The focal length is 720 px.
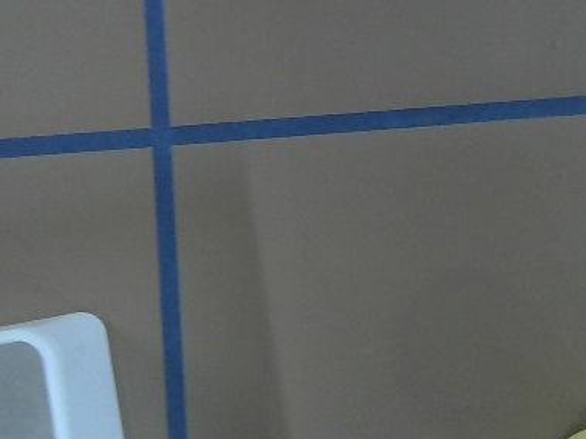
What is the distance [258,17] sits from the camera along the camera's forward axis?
0.367m

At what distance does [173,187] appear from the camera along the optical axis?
369 mm

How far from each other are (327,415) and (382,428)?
0.029m

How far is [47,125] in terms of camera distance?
36.8 centimetres

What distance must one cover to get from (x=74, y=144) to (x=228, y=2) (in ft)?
0.352

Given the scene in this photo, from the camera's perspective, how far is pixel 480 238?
36.9 cm

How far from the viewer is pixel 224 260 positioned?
370mm

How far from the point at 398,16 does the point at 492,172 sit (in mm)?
94

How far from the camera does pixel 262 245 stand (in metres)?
0.369

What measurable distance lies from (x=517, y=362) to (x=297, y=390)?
113mm

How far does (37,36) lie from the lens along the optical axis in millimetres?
367

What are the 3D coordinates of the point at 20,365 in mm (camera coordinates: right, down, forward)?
(-138, 74, 369)

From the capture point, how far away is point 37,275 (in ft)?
1.214

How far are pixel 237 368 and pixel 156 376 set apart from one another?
0.041 metres

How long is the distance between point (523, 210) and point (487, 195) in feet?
0.065

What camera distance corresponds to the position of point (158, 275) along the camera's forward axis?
1.214ft

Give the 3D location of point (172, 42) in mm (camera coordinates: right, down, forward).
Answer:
(-62, -91, 367)

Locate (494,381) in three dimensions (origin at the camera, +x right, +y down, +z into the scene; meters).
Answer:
(0.103, 0.083, 0.371)
